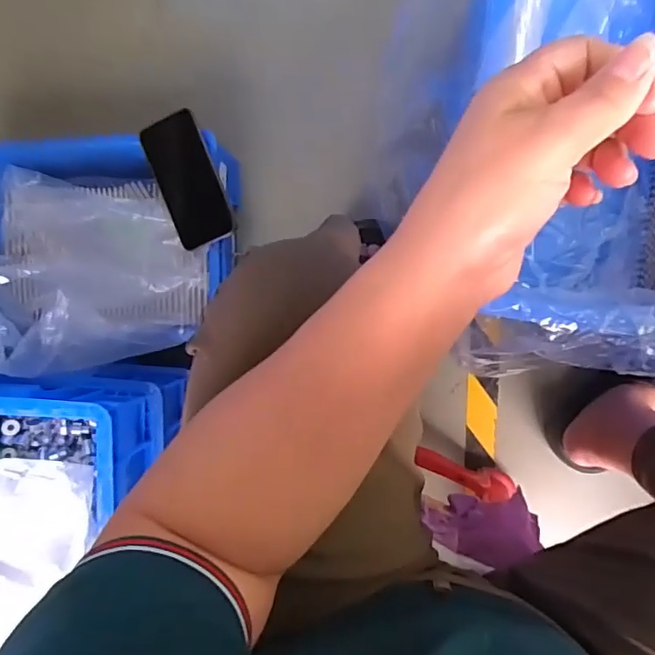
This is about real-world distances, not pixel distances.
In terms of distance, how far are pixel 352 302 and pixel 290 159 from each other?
0.873 m

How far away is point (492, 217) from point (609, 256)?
0.380 meters

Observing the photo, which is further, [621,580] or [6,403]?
[6,403]

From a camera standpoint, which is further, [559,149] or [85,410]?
[85,410]

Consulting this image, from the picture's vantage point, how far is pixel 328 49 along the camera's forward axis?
1.007 metres

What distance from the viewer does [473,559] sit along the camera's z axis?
509mm

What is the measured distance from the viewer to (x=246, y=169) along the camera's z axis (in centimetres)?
98.4

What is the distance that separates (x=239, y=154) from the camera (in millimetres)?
978

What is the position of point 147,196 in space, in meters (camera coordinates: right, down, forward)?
(-0.239, -0.174, 0.687)

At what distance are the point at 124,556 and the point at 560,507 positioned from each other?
0.584 metres

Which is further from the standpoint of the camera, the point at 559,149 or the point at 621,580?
the point at 621,580

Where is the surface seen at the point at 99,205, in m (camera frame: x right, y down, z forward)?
(-0.279, -0.149, 0.636)

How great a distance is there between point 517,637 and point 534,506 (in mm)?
422

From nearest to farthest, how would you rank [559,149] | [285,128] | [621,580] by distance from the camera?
1. [559,149]
2. [621,580]
3. [285,128]

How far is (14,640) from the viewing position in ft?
0.715

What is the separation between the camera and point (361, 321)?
0.734 feet

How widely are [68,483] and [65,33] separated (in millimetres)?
605

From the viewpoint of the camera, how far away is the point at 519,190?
0.196 meters

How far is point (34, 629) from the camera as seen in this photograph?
0.717 feet

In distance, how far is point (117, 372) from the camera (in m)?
0.703

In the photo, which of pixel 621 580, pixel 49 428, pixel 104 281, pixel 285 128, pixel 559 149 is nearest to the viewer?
pixel 559 149

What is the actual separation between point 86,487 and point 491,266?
0.435m

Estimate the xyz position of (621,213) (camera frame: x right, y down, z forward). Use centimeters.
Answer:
(28.4, -11.0, 50.2)
